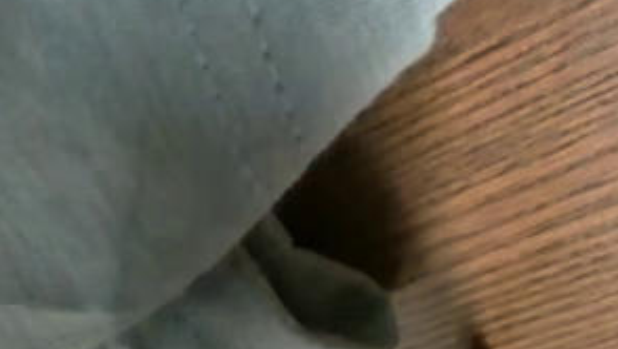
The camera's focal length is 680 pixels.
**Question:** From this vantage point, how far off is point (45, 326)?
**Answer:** I'd say 0.101 m.

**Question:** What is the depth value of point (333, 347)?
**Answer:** 0.091 m, roughly.

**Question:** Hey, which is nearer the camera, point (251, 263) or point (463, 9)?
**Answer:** Point (463, 9) is closer.

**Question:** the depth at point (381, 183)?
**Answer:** 0.083 m.

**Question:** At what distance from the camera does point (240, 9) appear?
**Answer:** Maybe 0.072 m.

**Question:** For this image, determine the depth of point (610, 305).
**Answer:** I'd estimate 0.087 m.

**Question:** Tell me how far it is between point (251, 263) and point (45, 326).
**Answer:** Around 0.035 m, point to point.

